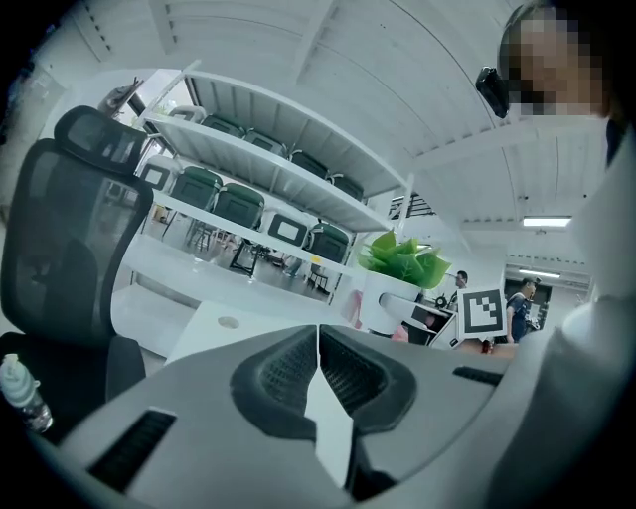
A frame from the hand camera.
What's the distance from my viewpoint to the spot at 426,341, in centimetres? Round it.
16 cm

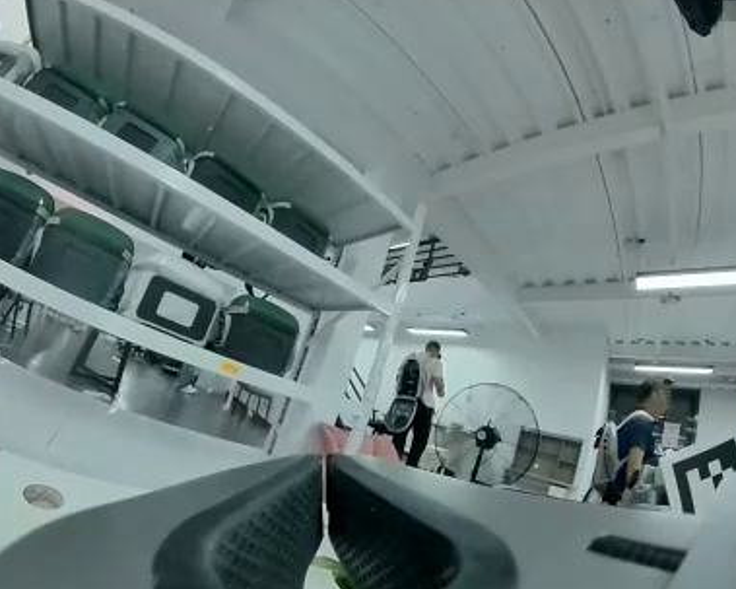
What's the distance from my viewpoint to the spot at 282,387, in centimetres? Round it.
89 cm

